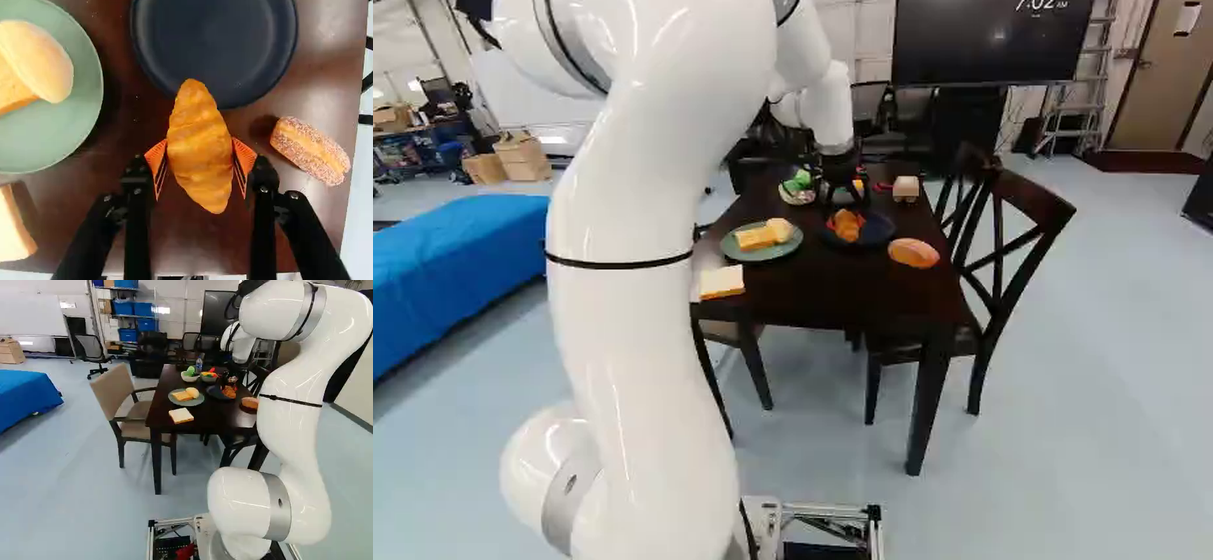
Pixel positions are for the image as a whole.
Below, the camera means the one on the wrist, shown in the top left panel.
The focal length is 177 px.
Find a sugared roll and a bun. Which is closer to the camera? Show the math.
Sugared roll: at (311, 151), depth ≈ 25.1 cm
Bun: at (33, 60), depth ≈ 21.0 cm
Comparison: 21.0 < 25.1
Closer: bun
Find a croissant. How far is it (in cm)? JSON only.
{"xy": [201, 148], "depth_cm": 15.8}
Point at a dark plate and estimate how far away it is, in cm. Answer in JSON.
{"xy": [215, 21], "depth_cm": 28.0}
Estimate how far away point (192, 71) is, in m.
0.282
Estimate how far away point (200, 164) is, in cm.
16.0
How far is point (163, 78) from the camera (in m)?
0.273
